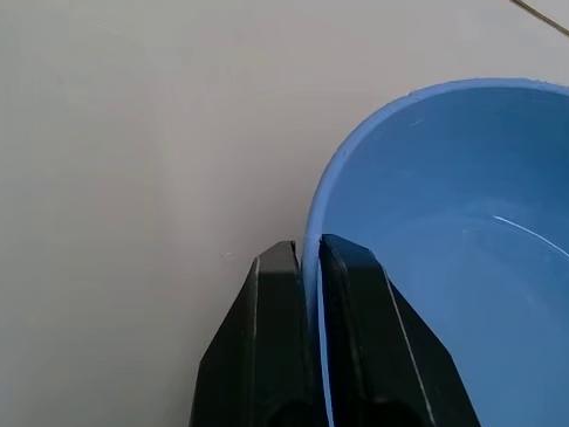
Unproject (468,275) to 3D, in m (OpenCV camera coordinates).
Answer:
(0.056, 0.019, 0.138)

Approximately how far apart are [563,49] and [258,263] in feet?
0.769

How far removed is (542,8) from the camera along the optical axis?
0.812 ft

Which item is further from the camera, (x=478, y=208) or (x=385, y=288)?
(x=478, y=208)

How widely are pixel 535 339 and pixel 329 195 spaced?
0.090 meters

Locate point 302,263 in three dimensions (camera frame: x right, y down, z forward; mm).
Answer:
(3, 9, 84)

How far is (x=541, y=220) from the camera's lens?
0.145m

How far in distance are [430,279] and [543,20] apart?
0.188 meters

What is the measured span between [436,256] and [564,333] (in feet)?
0.150

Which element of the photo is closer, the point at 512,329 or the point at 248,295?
the point at 248,295

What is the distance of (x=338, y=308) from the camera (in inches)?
2.87

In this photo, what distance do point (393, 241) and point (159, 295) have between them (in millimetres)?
72

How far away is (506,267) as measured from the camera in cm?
14.1

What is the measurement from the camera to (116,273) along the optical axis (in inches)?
5.56

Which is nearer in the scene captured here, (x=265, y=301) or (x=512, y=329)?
(x=265, y=301)

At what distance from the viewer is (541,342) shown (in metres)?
0.135

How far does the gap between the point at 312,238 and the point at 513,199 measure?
8.9 centimetres

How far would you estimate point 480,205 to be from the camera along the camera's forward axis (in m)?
0.144

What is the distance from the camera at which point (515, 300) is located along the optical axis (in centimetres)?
13.8

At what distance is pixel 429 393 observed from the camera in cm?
6.0

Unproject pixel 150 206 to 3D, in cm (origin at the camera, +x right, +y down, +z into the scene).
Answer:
(-4.4, -0.2, 15.3)
